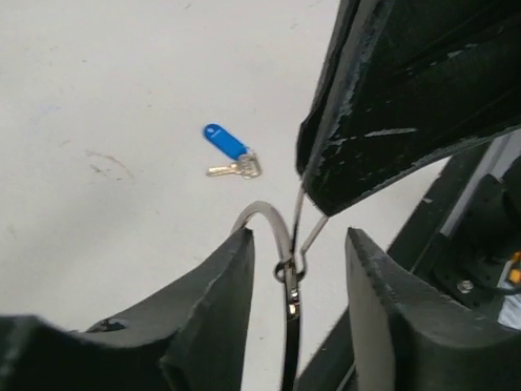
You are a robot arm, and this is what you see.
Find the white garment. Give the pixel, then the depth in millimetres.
I can't spot any white garment.
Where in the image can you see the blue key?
(223, 143)
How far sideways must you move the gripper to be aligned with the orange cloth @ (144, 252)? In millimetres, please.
The camera can't see the orange cloth from here.
